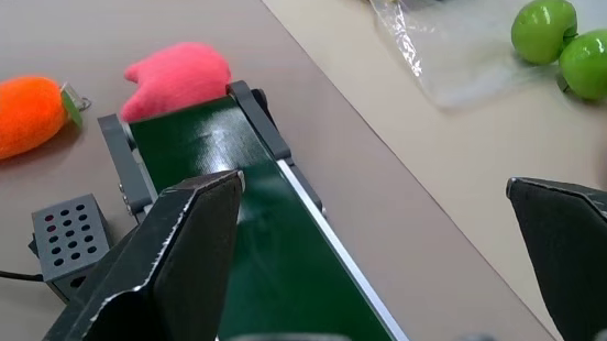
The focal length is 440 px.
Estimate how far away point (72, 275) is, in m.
0.274
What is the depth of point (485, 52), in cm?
53.0
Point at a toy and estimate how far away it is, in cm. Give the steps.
Pixel: (36, 113)
Endpoints: (35, 77), (35, 147)
Size in the image = 147 - 77 = 70 px
Real size: about 6.0 cm
Depth = focal length * real size / size in the image = 440 * 6.0 / 70 = 37.7 cm
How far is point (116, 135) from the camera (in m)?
0.305
